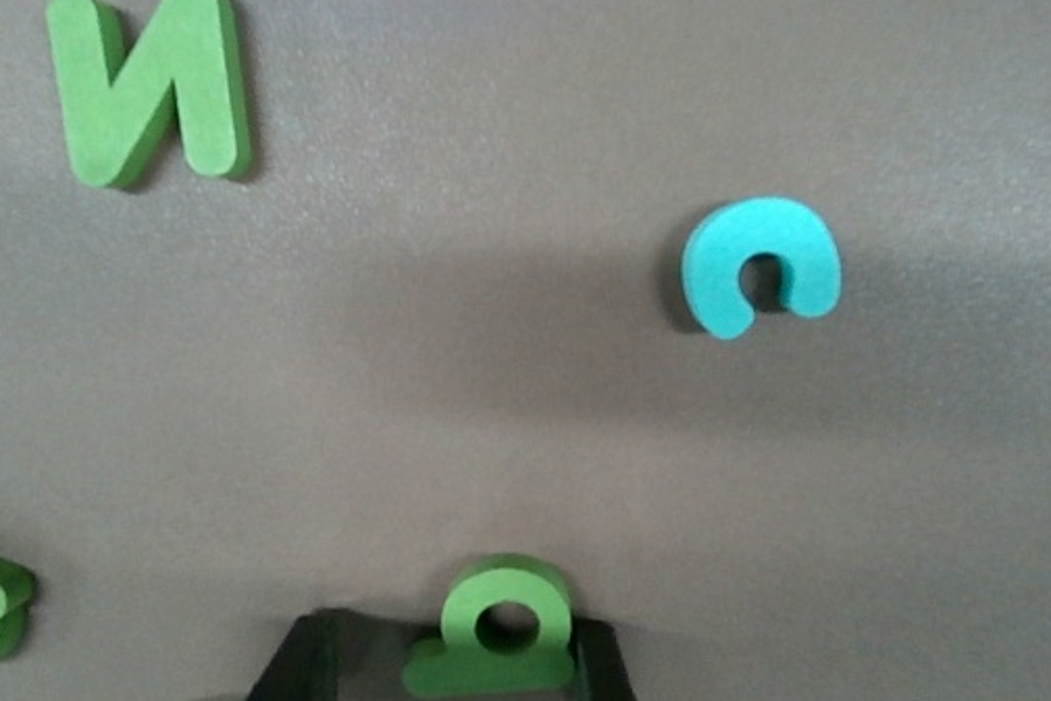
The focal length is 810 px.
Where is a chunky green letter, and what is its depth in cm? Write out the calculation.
Pixel: (184, 69)
Endpoints: (61, 94), (239, 74)
Span in pixels = √((239 − 61)² + (94 − 74)²) = 179 px
Physical span ≈ 3.0 cm
Distance from the camera = focal length × physical span ÷ span in pixels = 810 × 3.0 ÷ 179 = 13.6 cm
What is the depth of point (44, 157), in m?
0.143
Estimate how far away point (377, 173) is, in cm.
14.1
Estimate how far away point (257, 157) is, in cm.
14.2
